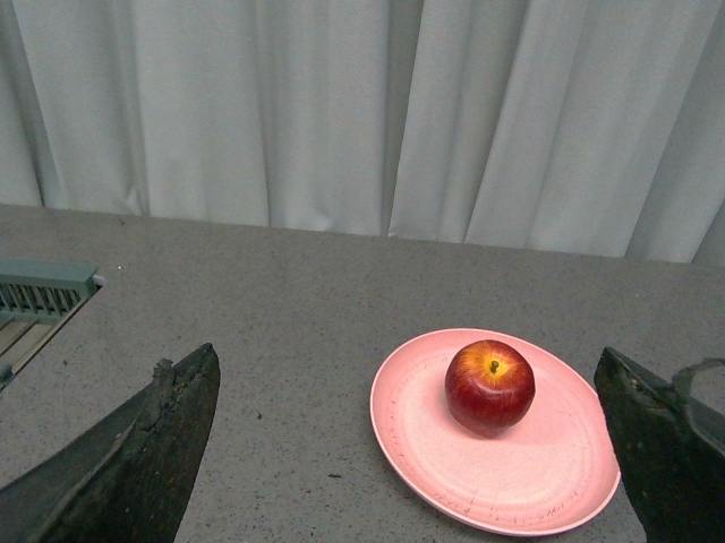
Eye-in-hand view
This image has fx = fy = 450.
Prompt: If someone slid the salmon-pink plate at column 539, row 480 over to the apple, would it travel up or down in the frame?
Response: Up.

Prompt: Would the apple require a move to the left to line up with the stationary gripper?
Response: Yep.

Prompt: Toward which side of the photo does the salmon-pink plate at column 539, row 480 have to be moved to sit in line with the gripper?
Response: Left.

